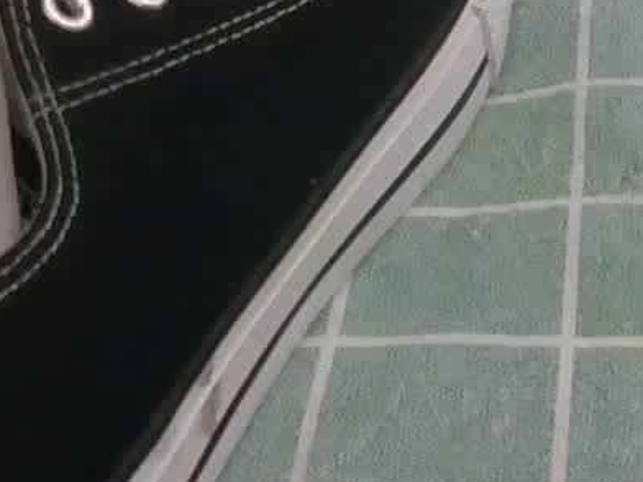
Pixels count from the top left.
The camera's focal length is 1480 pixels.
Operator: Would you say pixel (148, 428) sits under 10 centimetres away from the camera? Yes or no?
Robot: No.
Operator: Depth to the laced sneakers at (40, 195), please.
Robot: About 26.7 centimetres.
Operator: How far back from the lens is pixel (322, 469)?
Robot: About 29.3 centimetres.
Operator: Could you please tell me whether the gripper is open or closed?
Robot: Can't tell; no gripper is clearly visible.
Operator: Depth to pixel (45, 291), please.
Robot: About 25.3 centimetres.
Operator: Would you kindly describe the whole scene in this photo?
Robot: This is a close view of part of a black shoe with pale stitching, metal eyelets at the top left and a white sole with a dark stripe along it. The shoe fills much of the left side of the photo. It is against a pale green surface with a grid of white lines.
